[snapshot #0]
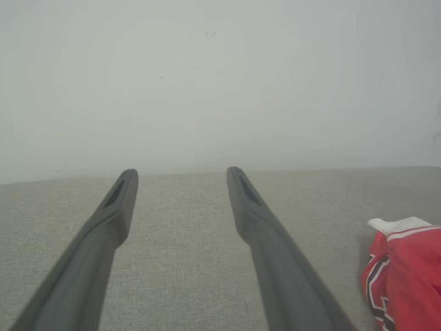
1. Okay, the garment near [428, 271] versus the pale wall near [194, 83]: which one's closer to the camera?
garment
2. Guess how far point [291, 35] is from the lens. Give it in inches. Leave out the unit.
19.8
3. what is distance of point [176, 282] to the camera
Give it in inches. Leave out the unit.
8.8
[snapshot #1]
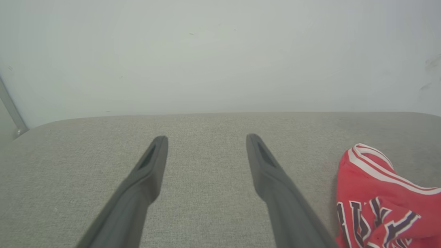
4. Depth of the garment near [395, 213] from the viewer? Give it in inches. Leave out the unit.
7.3
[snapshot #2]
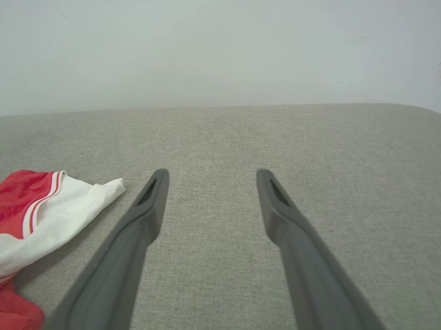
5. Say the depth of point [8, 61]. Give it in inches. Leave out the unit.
21.1
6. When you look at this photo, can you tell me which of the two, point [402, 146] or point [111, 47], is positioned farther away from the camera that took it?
point [111, 47]
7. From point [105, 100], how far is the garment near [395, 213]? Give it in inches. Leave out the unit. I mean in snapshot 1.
26.7
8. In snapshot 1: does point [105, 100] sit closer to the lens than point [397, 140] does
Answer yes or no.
No.
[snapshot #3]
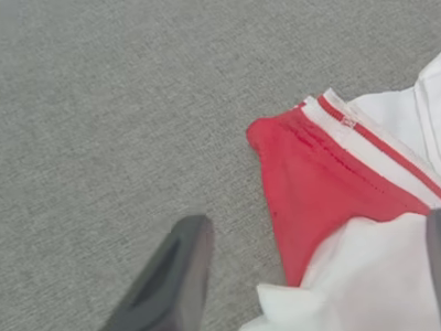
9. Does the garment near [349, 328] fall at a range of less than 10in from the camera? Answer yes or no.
Yes.
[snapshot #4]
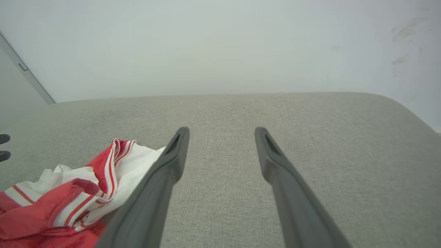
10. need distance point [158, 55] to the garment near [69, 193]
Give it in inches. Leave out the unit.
19.9
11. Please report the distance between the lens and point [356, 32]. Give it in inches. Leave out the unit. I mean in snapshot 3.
11.7
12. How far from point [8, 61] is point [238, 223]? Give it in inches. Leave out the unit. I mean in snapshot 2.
28.8
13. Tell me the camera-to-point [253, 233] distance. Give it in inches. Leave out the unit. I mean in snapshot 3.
9.2
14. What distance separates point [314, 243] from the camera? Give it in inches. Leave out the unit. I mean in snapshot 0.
11.4
